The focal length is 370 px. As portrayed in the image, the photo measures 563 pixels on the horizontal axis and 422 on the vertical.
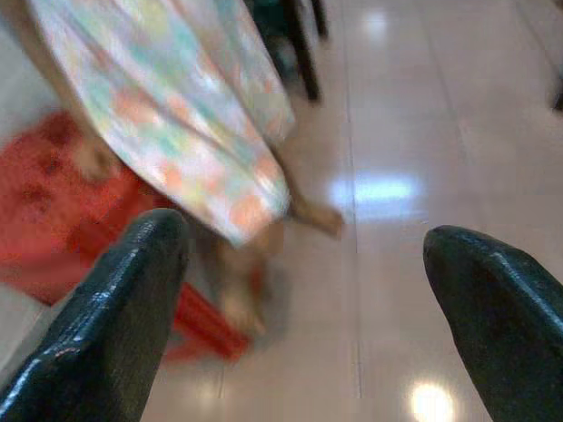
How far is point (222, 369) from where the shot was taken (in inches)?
32.35

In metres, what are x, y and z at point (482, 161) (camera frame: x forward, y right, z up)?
(0.856, 0.471, 0.115)

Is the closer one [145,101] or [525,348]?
[525,348]

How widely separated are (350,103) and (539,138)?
476mm

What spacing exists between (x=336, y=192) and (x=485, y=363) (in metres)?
0.853

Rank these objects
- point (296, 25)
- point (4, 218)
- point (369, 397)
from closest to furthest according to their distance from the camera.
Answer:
point (4, 218) < point (369, 397) < point (296, 25)

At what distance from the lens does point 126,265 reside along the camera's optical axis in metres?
0.071

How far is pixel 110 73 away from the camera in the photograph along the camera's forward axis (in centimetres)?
41.8

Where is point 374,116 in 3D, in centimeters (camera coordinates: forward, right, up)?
(100.6, 25.4, 25.8)

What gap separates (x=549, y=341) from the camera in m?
0.060

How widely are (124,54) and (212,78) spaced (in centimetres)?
9.7

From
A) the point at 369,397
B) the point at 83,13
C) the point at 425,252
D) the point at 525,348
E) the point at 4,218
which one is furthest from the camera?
the point at 369,397

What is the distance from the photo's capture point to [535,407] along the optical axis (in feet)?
0.210

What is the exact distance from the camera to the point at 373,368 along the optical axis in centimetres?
72.1

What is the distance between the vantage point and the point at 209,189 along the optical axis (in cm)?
45.8

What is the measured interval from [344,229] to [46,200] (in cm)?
59.8

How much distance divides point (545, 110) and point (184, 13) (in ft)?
2.888

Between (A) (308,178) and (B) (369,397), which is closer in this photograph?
(B) (369,397)

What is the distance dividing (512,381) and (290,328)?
780 mm

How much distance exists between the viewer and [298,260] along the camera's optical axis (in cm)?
87.3

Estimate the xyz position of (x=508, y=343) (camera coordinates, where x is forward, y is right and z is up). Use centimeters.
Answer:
(7.0, 4.4, -2.5)

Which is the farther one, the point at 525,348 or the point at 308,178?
the point at 308,178

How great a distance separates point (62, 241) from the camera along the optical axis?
1.431 ft
